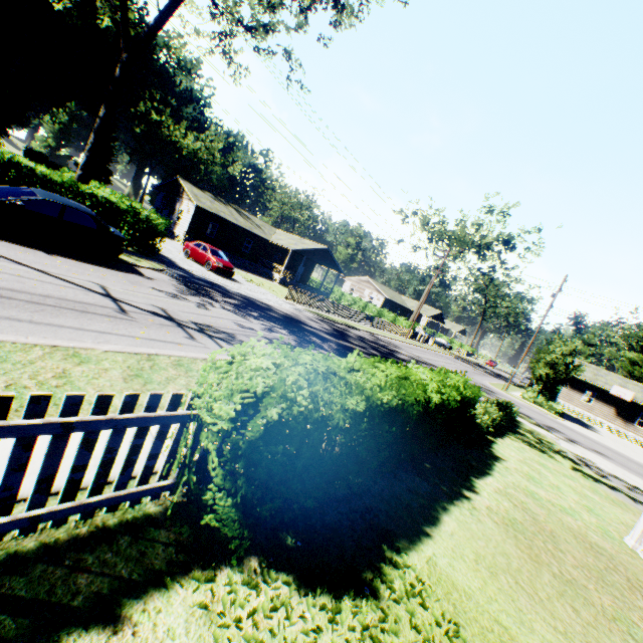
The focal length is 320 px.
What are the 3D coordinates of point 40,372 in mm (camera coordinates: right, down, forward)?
(-3777, 682, 4324)

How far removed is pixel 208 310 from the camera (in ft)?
38.8

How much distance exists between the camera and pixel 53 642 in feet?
6.68

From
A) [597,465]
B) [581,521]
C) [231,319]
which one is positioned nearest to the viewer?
[581,521]

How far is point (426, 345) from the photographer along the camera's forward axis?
47375 mm

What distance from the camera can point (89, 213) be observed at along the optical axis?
11.4 metres

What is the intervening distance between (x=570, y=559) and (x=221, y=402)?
23.3ft

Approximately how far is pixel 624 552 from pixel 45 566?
10.4m

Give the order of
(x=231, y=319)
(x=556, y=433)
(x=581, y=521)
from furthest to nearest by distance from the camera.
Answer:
(x=556, y=433), (x=231, y=319), (x=581, y=521)

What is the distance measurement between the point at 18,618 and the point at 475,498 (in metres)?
6.91

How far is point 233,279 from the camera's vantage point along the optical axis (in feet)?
79.7

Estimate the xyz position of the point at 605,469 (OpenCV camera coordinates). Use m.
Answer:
(13.29, 6.94, 15.05)

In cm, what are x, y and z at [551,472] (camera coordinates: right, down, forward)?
(761, 501, 1066)

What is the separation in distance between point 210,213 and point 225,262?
14.6 meters

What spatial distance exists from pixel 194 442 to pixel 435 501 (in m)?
4.60

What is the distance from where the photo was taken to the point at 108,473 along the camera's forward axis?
2.75 meters

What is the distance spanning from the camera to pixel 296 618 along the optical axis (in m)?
2.80

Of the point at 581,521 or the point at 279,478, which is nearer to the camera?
the point at 279,478

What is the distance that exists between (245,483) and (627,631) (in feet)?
19.7

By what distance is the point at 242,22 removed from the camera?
18.7 m

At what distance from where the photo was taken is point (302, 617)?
280 centimetres

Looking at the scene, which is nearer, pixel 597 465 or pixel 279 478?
pixel 279 478

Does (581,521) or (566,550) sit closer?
(566,550)
